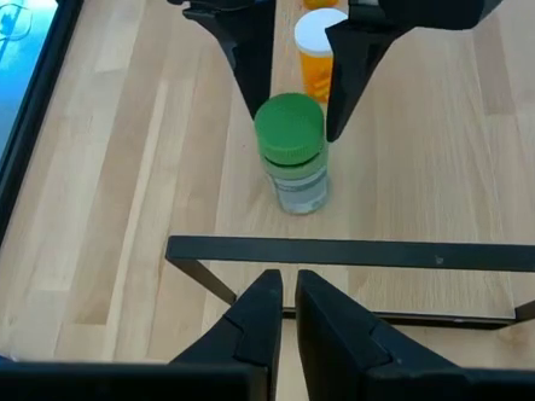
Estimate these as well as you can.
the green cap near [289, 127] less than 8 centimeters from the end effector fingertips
no
